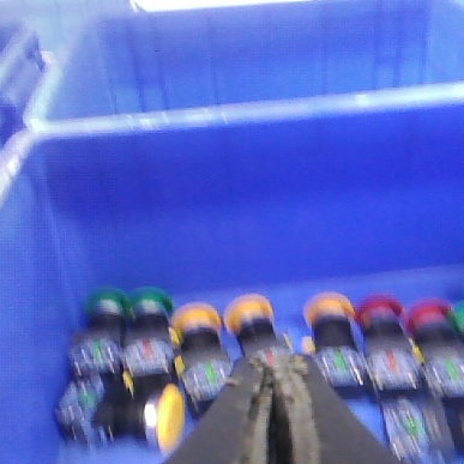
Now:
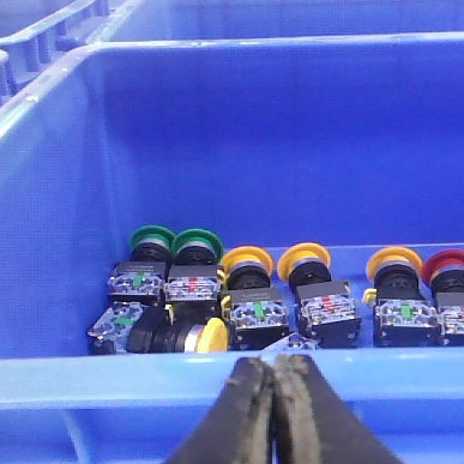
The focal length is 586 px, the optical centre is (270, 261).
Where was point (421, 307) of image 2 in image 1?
[352, 355]
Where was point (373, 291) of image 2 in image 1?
[311, 340]
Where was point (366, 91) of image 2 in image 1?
[292, 157]
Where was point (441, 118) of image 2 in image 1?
[361, 173]
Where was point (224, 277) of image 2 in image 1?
[176, 335]
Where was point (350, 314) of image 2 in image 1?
hidden
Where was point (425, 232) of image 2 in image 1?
[355, 267]
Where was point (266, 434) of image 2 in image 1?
on the gripper
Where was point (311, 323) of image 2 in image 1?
hidden
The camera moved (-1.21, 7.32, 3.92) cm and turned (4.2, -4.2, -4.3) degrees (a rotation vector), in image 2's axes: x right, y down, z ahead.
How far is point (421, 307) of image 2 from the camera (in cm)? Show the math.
In image 1: (352, 355)
Lens distortion: small
Without the rotation = (352, 355) rotated by (-4.2, 4.2, 4.3) degrees = (389, 409)
Disparity in y = 409 - 307 = 102 px
Pixels from centre = 409 - 261 = 148 px
Depth = (focal length * move down - pixels from centre * move ahead) / disparity = (586 * 7.32 - 148 * 3.92) / 102 = (4289.52 - 580.16) / 102 = 3709.36 / 102 = 36.4 cm
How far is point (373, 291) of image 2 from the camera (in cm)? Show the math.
In image 1: (311, 340)
Lens distortion: small
Without the rotation = (311, 340) rotated by (-4.2, 4.2, 4.3) degrees = (347, 390)
Disparity in y = 390 - 291 = 99 px
Pixels from centre = 390 - 261 = 129 px
Depth = (focal length * move down - pixels from centre * move ahead) / disparity = (586 * 7.32 - 129 * 3.92) / 99 = (4289.52 - 505.68) / 99 = 3783.84 / 99 = 38.2 cm
